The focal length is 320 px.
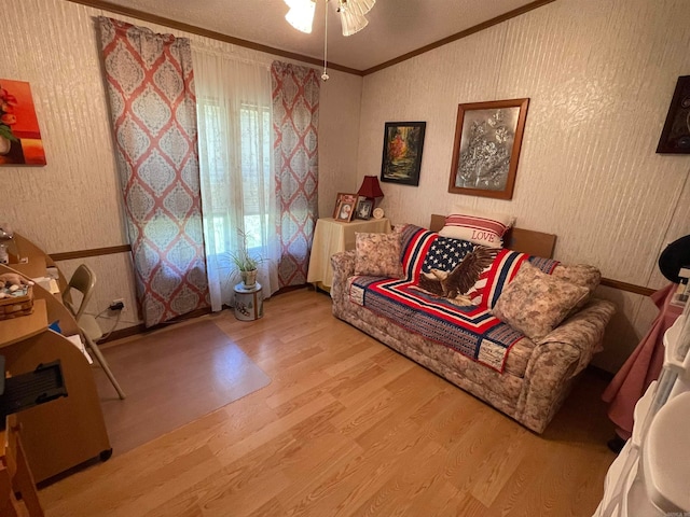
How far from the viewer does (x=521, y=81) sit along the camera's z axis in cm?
244

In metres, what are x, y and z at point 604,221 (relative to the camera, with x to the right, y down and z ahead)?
(1.78, -0.26, 2.20)

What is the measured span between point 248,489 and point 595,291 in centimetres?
253

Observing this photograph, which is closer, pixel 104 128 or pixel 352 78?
pixel 104 128

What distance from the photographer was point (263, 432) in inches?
69.1

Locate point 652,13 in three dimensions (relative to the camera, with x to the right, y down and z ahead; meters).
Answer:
(1.82, -1.45, 1.89)

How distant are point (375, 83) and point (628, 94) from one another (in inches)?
87.7

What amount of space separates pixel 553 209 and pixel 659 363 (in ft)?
4.00

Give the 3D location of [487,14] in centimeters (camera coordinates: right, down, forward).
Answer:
(109, -186, 243)

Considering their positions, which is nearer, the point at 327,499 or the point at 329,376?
the point at 327,499

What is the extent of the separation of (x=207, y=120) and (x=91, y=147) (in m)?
0.84

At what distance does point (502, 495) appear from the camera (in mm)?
1470

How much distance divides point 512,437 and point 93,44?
3555mm

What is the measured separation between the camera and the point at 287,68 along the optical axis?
294cm

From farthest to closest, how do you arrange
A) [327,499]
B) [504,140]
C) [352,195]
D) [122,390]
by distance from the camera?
1. [352,195]
2. [504,140]
3. [122,390]
4. [327,499]

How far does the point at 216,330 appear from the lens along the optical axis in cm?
277

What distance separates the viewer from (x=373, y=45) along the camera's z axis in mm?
2908

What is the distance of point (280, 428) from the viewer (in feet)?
5.86

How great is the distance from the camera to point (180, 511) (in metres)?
1.35

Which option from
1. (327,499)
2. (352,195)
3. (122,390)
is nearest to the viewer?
(327,499)

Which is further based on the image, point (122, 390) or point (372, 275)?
point (372, 275)

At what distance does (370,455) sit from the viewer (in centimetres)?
165

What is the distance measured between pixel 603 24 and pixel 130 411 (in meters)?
3.77
